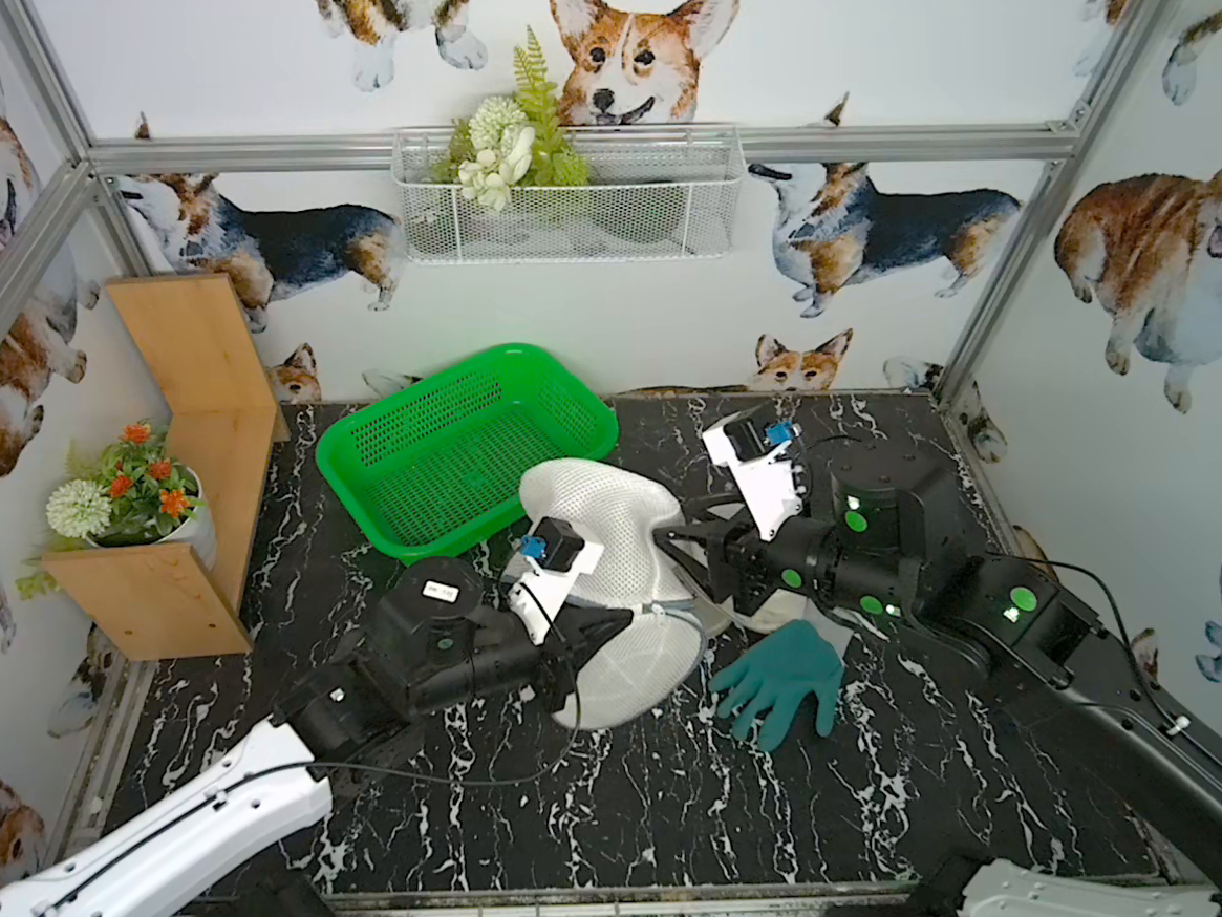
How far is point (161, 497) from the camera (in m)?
0.850
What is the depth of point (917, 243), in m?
1.081
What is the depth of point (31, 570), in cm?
81.7
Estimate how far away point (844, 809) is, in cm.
84.6
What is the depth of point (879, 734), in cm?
90.0
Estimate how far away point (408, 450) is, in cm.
115.9
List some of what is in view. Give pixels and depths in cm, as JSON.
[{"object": "green rubber glove", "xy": [794, 660], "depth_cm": 94.5}, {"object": "potted flower plant", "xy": [136, 492], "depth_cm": 84.0}, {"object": "wooden shelf", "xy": [154, 601], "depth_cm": 85.3}, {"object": "white flower fern bouquet", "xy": [501, 148], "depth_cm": 81.0}]
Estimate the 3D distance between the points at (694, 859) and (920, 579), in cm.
48.5
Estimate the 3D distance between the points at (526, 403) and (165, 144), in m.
0.580
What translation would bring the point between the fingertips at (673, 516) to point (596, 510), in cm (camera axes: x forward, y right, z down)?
-1.1, -6.7, -0.6
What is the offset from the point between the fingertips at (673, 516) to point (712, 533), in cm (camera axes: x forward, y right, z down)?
-8.9, 1.4, 0.7
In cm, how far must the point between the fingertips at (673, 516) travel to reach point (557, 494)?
10.1
